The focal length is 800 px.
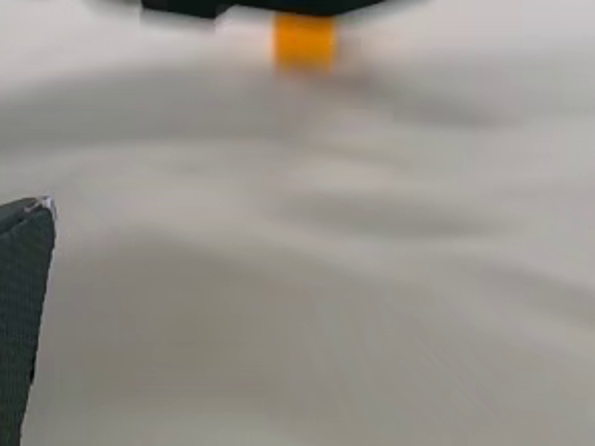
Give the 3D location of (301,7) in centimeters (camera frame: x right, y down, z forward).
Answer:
(0.1, -7.1, 25.7)

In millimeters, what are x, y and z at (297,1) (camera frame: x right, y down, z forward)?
(0, -72, 254)

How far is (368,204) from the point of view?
0.320 meters

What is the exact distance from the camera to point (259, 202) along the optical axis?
0.325 meters

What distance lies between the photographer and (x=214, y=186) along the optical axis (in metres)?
0.334

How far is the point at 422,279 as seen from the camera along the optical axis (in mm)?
288

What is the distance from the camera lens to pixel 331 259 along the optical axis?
299mm

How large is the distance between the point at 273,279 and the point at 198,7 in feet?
0.333

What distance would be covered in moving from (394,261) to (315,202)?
4.5 centimetres

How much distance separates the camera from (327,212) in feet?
1.043

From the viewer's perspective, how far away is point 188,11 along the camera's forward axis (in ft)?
0.850

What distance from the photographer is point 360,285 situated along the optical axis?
0.288 metres

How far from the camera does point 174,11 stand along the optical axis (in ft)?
0.855

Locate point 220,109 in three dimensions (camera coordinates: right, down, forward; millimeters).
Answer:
(-36, -54, 374)
